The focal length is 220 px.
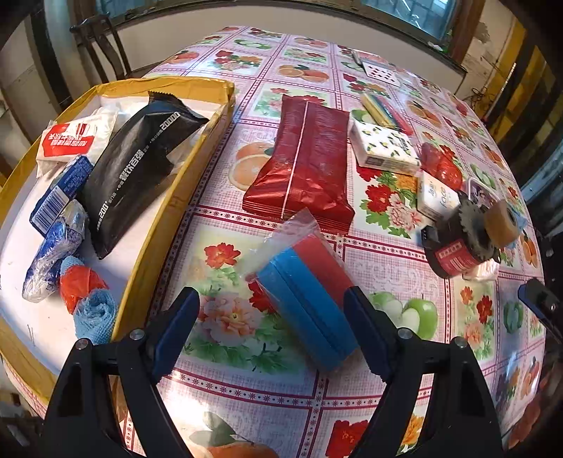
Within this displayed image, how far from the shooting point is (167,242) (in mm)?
128

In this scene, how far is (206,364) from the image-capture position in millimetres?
117

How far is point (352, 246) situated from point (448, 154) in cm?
27.0

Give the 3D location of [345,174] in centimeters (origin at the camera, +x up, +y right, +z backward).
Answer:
(4.7, 6.2, -16.8)

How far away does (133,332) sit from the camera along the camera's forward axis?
0.222 ft

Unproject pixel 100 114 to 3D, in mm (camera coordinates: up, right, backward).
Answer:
(124, -182, -153)

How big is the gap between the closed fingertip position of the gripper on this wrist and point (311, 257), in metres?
0.033

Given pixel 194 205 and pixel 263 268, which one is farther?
pixel 194 205

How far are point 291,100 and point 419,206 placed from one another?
18.2cm

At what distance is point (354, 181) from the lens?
0.629 ft

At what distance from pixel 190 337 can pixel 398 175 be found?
0.809 feet

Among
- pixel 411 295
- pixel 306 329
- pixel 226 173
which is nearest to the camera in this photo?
pixel 306 329

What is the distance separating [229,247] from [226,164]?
0.268 feet

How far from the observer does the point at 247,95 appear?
24.9 centimetres

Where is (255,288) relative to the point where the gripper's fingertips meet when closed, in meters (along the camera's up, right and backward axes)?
(-0.004, -0.010, -0.013)

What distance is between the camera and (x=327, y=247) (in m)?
0.146

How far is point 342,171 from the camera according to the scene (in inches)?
6.53

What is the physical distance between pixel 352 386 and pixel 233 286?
111mm

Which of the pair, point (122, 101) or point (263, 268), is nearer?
point (263, 268)

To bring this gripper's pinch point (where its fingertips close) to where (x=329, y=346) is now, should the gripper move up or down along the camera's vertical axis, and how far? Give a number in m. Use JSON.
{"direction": "down", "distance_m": 0.033}

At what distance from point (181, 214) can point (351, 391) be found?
6.80 inches

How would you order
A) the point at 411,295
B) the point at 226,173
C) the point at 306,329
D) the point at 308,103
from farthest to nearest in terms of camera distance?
the point at 308,103, the point at 226,173, the point at 411,295, the point at 306,329

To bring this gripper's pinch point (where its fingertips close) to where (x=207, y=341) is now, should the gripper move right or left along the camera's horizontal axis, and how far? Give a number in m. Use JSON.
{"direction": "left", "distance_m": 0.041}

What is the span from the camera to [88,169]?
0.391 ft

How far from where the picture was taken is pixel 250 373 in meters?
0.117

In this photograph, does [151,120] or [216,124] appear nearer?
[151,120]

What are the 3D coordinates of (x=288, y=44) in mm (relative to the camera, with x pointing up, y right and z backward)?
(452, 42, -380)
